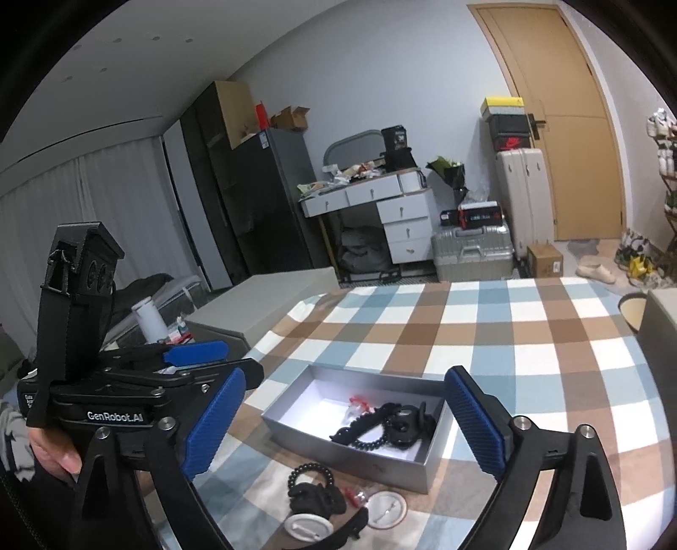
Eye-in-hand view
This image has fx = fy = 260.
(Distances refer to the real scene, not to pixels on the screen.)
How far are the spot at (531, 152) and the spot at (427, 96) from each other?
The spot at (427, 96) lies at a distance from the spot at (531, 152) of about 38 in.
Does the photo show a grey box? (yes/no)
yes
